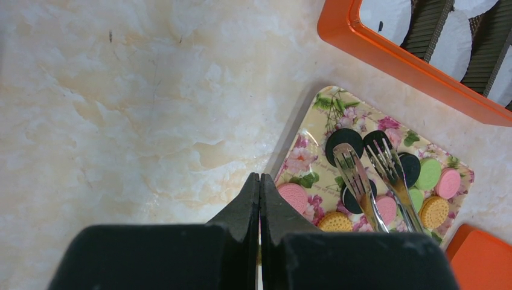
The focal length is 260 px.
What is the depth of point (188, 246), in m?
0.032
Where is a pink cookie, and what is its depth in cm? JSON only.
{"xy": [292, 191], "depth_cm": 29.0}
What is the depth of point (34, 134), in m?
0.213
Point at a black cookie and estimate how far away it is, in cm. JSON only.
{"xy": [345, 135], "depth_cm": 29.1}
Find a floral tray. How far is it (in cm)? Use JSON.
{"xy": [338, 111], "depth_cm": 29.5}
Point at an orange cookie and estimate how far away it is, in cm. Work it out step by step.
Pixel: (335, 223)
Edge pixels: (319, 222), (351, 222)
Apparent size = 351 - 319 = 32 px
True size ≈ 4.1 cm
Depth = focal length · true size / apparent size = 260 · 4.1 / 32 = 33.3 cm
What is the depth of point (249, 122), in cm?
26.8
